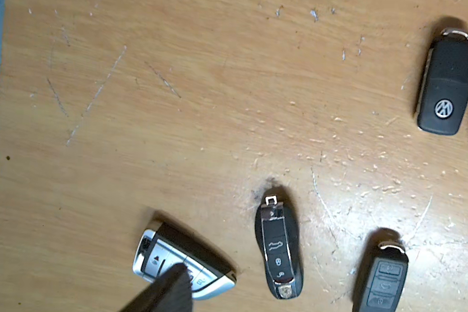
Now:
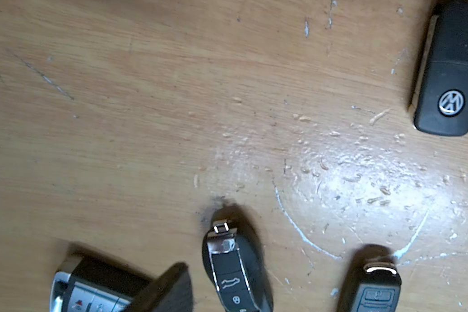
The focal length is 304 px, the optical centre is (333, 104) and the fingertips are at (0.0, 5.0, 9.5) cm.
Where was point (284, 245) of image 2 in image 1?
[315, 223]
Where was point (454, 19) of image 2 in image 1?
[444, 50]
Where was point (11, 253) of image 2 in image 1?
[109, 216]
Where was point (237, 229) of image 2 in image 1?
[283, 203]
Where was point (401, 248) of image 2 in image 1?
[409, 233]
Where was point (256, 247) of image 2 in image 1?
[295, 221]
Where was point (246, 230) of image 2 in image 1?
[289, 205]
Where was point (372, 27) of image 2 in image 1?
[388, 56]
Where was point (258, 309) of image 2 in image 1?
[293, 275]
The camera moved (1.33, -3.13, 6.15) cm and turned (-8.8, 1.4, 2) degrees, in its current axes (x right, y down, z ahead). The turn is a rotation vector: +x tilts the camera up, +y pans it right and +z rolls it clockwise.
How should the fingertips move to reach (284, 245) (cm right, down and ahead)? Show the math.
Same point in image 1: (315, 223)
Lens distortion: small
Without the rotation = (315, 223) rotated by (8.8, -1.4, -2) degrees = (312, 173)
Parallax in y = 173 - 245 = -72 px
Pixels from centre = 173 - 104 = 69 px
Depth = (focal length * move down - pixels from centre * move ahead) / parallax = (304 * (-3.13) - 69 * 6.15) / (-72) = (-951.52 - 424.35) / (-72) = -1375.87 / (-72) = 19.1 cm
Right of the camera ~ -3.1 cm
Down from the camera ~ 8.4 cm
From the fingertips = (right, down, depth) - fingertips = (-3.1, 8.4, 19.1) - (0.0, 5.0, 9.5) = (-3.1, 3.4, 9.6) cm
Between the fingers? no
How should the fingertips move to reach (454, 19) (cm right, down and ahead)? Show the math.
Same point in image 1: (444, 50)
Lens distortion: small
Without the rotation = (444, 50) rotated by (8.8, -1.4, -2) degrees = (437, -3)
Parallax in y = -3 - 19 = -22 px
Pixels from centre = -3 - 104 = -107 px
Depth = (focal length * move down - pixels from centre * move ahead) / parallax = (304 * (-3.13) - (-107) * 6.15) / (-22) = (-951.52 - (-658.05)) / (-22) = -293.47 / (-22) = 13.3 cm
Right of the camera ~ 5.3 cm
Down from the camera ~ -3.5 cm
From the fingertips = (right, down, depth) - fingertips = (5.3, -3.5, 13.3) - (0.0, 5.0, 9.5) = (5.3, -8.5, 3.8) cm
Between the fingers? no
